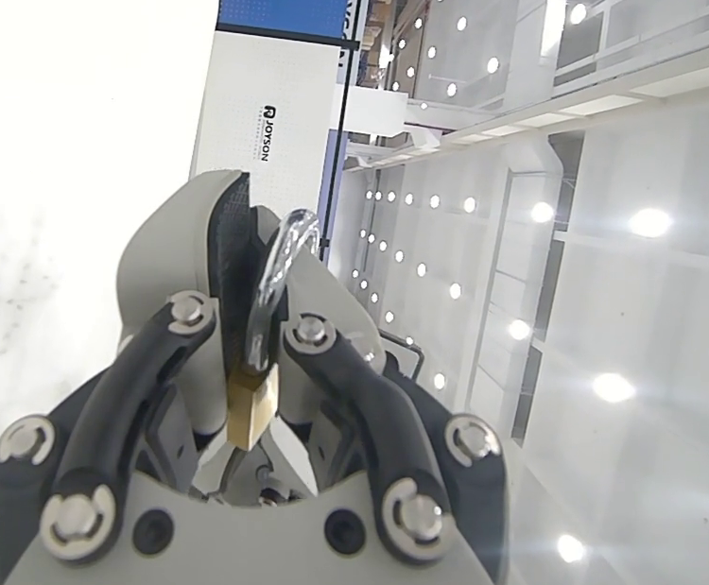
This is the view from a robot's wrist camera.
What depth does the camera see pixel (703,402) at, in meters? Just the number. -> 3.951
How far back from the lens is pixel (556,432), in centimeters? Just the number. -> 511.4
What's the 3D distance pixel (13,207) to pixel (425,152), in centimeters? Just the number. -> 647.0
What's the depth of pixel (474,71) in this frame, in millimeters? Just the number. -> 5615
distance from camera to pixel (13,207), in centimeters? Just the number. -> 23.3
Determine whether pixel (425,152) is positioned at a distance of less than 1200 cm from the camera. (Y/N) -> Y
